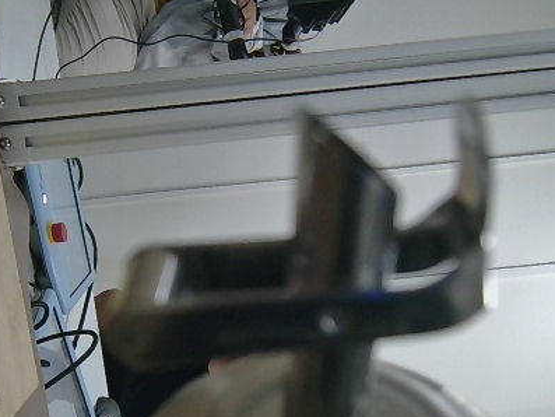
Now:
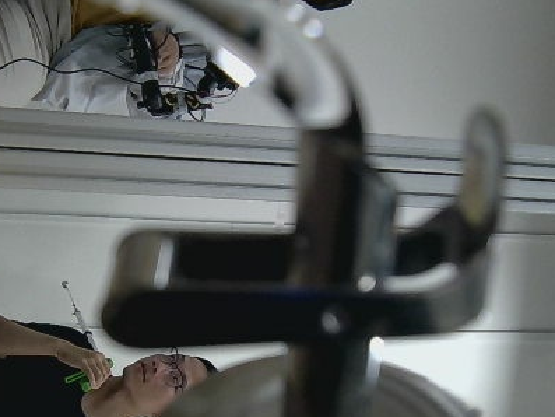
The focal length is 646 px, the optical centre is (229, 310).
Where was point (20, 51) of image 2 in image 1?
[107, 30]
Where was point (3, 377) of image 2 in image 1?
hidden
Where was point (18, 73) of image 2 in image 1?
[108, 52]
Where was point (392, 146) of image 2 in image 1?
[478, 49]
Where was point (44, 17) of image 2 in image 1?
out of view
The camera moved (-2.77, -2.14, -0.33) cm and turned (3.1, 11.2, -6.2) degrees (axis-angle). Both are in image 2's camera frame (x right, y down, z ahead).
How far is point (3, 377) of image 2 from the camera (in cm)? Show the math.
In image 1: hidden, so can't triangulate
Depth ≈ 155.4 cm
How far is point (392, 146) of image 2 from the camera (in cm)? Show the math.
In image 1: (478, 49)
Lens distortion: small
With the camera's turn undone = (478, 49) rotated by (-3.1, -11.2, 6.2) degrees = (361, 122)
Shift in x = 361 - 392 = -31 px
Pixels from centre = 361 - 229 = 132 px
Depth = (focal length * move right - pixels from centre * move ahead) / shift = (646 * (-2.77) - 132 * (-0.33)) / (-31) = (-1789.42 - (-43.56)) / (-31) = -1745.86 / (-31) = 56.3 cm
